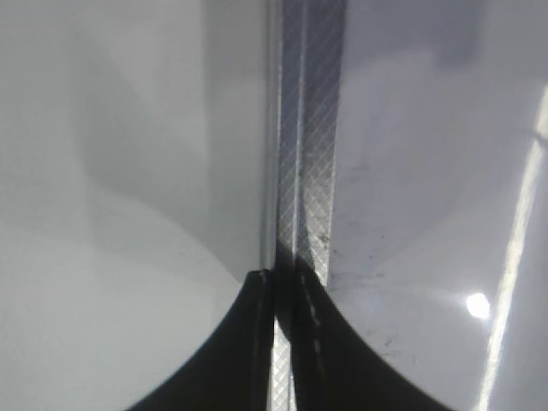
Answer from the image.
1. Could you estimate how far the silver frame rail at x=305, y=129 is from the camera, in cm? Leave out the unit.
11.2
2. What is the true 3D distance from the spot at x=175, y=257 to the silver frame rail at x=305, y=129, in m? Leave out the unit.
0.052
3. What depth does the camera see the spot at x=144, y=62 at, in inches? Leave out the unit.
4.0
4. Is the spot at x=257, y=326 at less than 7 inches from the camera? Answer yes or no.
yes
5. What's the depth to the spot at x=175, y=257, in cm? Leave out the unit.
12.2
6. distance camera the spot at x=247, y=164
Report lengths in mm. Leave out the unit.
116
